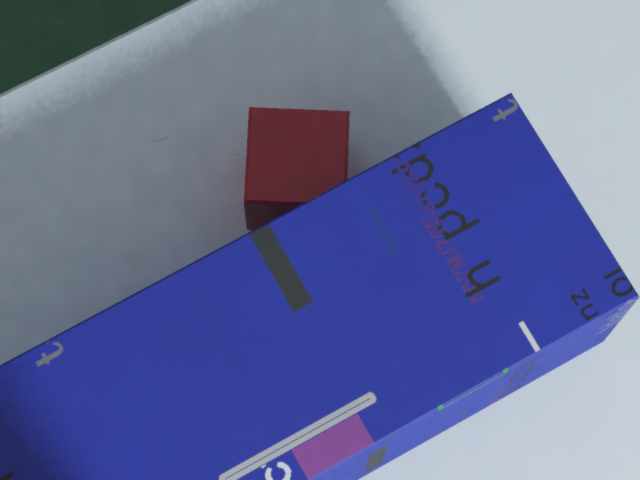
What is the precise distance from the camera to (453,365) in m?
0.516

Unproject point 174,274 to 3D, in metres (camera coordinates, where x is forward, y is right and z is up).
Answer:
(0.523, -0.045, -0.011)

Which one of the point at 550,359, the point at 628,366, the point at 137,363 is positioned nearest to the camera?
the point at 137,363

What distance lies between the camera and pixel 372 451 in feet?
1.711

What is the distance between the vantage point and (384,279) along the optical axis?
0.524m

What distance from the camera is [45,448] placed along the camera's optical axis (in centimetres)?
50.8

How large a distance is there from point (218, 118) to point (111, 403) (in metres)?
0.137

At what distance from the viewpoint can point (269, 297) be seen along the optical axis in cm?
52.2

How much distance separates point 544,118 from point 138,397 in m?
0.191

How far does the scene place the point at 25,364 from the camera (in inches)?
20.29

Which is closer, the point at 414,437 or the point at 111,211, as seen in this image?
the point at 414,437

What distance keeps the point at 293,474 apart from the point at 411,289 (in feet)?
0.222

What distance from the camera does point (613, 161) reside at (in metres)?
0.606

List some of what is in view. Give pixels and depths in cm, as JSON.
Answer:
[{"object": "block", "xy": [292, 159], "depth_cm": 56.8}]

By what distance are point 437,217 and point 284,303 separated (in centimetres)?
5.5

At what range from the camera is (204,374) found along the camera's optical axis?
1.690 ft

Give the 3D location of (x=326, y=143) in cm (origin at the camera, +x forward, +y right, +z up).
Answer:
(57.0, 0.2, 3.3)

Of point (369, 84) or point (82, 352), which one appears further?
point (369, 84)
